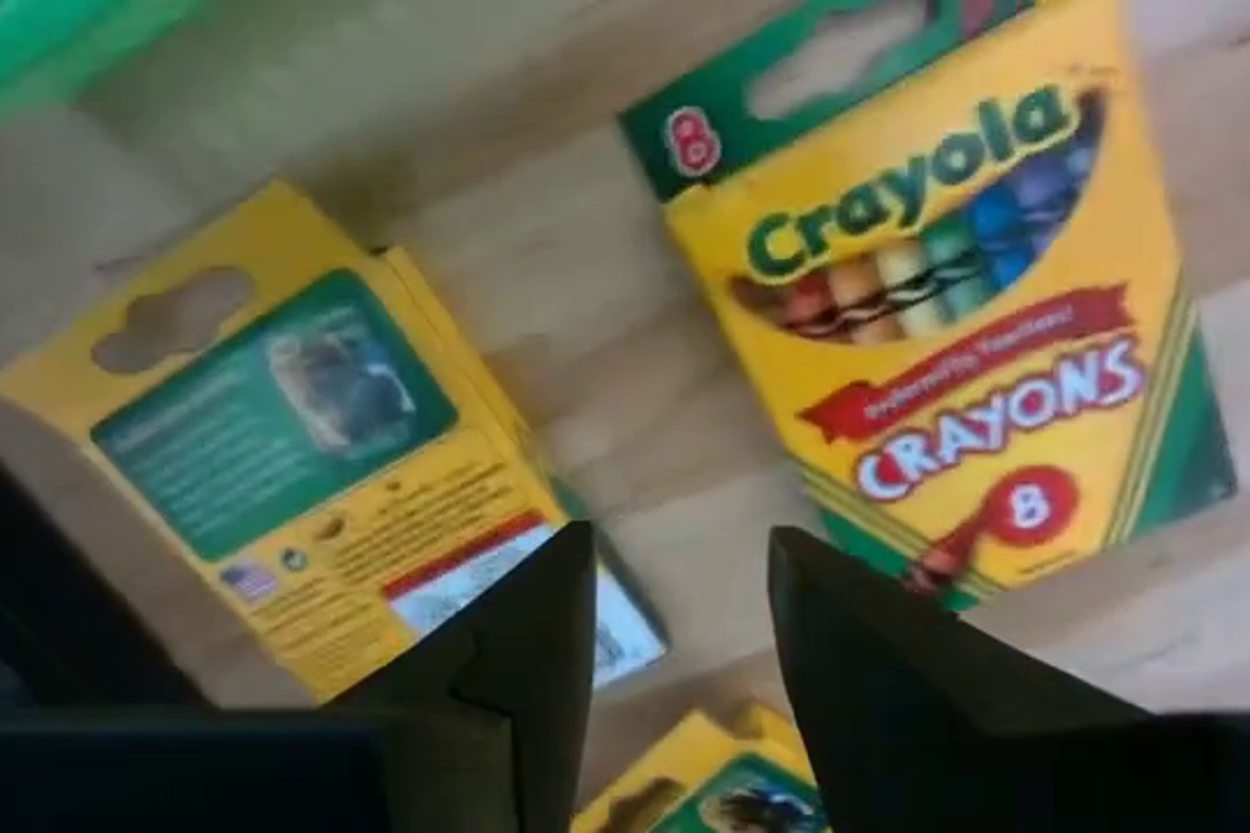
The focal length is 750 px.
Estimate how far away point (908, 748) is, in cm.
6.6
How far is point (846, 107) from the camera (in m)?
0.124
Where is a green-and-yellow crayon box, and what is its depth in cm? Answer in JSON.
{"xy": [924, 232], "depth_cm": 12.6}
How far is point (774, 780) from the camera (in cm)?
17.9
